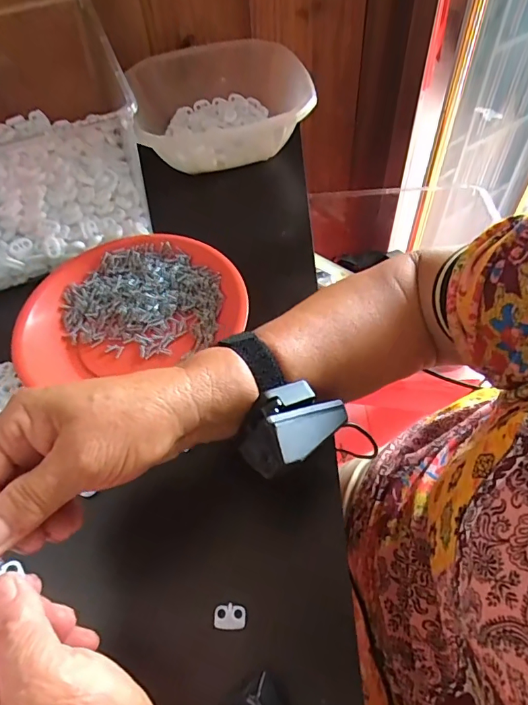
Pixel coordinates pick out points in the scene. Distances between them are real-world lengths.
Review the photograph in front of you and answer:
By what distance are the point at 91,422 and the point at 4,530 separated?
0.059 meters

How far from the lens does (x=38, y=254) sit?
435 mm

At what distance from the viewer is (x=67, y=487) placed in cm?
20.9

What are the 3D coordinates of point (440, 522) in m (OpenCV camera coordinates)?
(0.109, 0.105, 0.279)

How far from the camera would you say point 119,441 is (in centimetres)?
21.8

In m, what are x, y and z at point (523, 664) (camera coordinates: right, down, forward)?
(0.107, 0.129, 0.186)

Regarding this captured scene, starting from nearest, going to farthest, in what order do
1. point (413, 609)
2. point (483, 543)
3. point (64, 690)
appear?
point (64, 690)
point (483, 543)
point (413, 609)

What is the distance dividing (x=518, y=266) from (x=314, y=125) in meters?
0.643

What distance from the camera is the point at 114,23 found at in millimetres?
546

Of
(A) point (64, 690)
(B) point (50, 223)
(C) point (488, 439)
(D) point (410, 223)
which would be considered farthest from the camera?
(D) point (410, 223)

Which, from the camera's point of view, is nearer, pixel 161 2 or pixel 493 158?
pixel 161 2

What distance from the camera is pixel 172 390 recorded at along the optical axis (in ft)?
0.784

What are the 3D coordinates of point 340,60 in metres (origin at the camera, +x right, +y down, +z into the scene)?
(0.116, -0.441, 0.681)

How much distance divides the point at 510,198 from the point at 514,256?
90.8 cm

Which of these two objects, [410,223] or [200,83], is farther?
[410,223]

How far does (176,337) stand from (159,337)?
1.5 cm

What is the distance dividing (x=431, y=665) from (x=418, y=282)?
0.794 feet

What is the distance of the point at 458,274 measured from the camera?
275 millimetres

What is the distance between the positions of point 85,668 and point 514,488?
0.655ft

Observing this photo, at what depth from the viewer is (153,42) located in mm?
572

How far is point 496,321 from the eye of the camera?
0.257 meters

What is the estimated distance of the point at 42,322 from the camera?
0.403 metres
